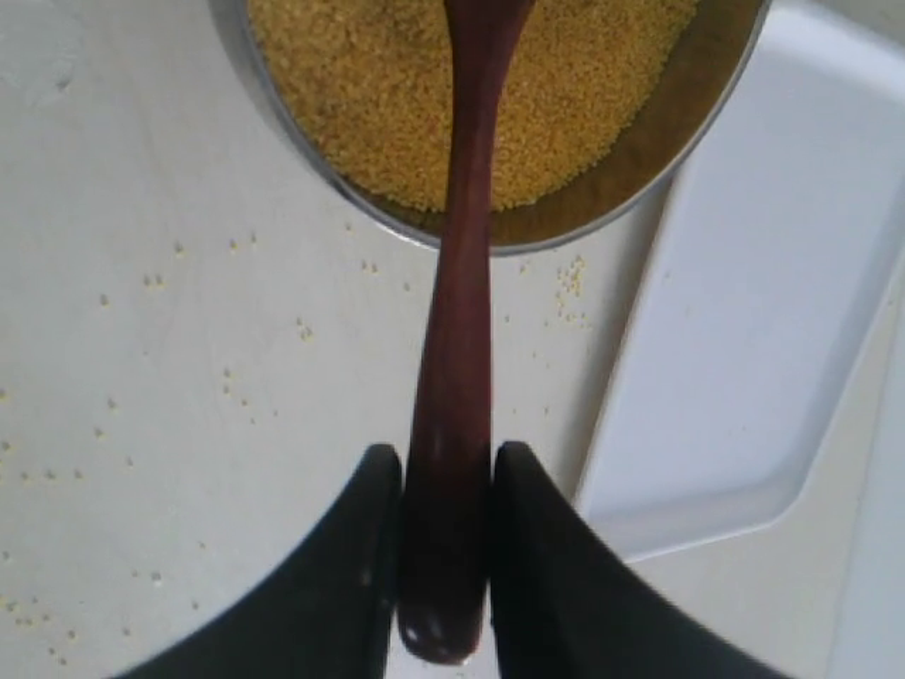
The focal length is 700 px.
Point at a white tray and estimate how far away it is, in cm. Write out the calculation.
Position in the image: (774, 260)
Edge pixels: (644, 554), (869, 33)
Apparent span = √((869 − 644)² + (554 − 33)²) = 568 px
Actual span ≈ 26.1 cm
Depth = focal length × actual span / apparent span = 700 × 26.1 / 568 = 32.2 cm
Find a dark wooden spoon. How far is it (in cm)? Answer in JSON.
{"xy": [447, 474], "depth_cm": 10.3}
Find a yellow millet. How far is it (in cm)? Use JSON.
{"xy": [359, 67], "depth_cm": 14.8}
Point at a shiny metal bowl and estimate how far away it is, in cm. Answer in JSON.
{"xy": [711, 53], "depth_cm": 18.7}
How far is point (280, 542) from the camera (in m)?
0.245
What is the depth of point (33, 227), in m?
0.170
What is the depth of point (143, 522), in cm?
21.5
